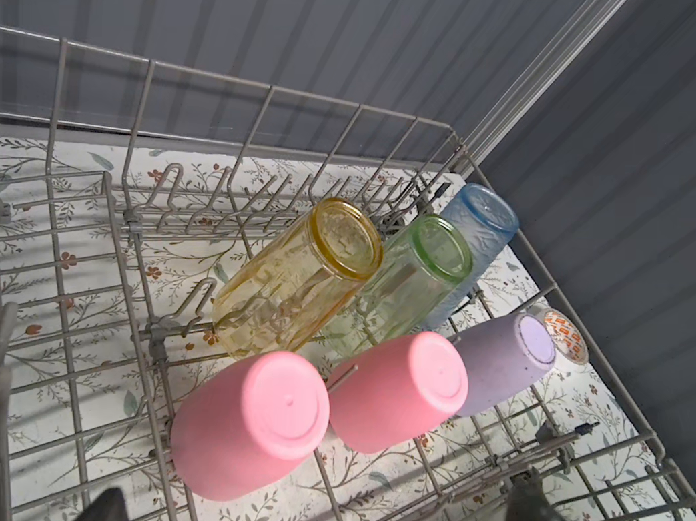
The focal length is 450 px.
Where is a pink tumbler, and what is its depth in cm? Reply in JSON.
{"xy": [251, 423], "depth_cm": 24.5}
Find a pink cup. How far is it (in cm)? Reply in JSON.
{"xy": [402, 392], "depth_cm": 32.8}
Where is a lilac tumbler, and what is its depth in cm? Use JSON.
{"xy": [504, 348], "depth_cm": 40.8}
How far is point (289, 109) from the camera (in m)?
0.636
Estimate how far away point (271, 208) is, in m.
0.572
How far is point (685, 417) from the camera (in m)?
0.663
